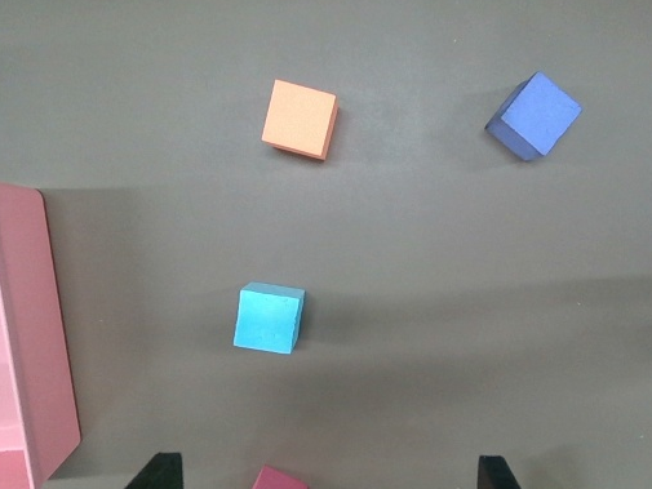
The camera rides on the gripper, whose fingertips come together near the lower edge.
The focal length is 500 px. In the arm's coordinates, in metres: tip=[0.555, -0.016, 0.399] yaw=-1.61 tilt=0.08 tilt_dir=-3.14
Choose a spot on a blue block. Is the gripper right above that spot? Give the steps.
Blue block: pixel (539, 111)
Where the gripper would land: (354, 272)
Offset right in the image ≈ 0.186 m
Offset up in the image ≈ 0.165 m
Image right, in the arm's axes = (cos(yaw), sin(yaw)) = (cos(-1.61), sin(-1.61)) = (-0.039, -0.999)
Image up, in the arm's axes = (-sin(yaw), cos(yaw)) = (0.999, -0.039)
Move = offset right × image right + offset up × image up = 0.186 × (-0.039, -0.999) + 0.165 × (0.999, -0.039) = (0.158, -0.192) m
New position = tip + move = (0.555, -0.016) + (0.158, -0.192) = (0.713, -0.208) m
Distance to move = √(0.158² + (-0.192)²) = 0.249 m
Lined up (within 0.02 m)? 0.249 ≥ 0.02, so no
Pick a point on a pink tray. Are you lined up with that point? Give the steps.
Pink tray: pixel (14, 352)
Where the gripper would land: (354, 272)
Offset right in the image ≈ -0.324 m
Offset up in the image ≈ -0.055 m
Image right, in the arm's axes = (cos(yaw), sin(yaw)) = (cos(-1.61), sin(-1.61)) = (-0.039, -0.999)
Image up, in the arm's axes = (-sin(yaw), cos(yaw)) = (0.999, -0.039)
Move = offset right × image right + offset up × image up = -0.324 × (-0.039, -0.999) + (-0.055) × (0.999, -0.039) = (-0.042, 0.326) m
New position = tip + move = (0.555, -0.016) + (-0.042, 0.326) = (0.513, 0.310) m
Distance to move = √((-0.042)² + 0.326²) = 0.329 m
Lined up (within 0.02 m)? 0.329 ≥ 0.02, so no
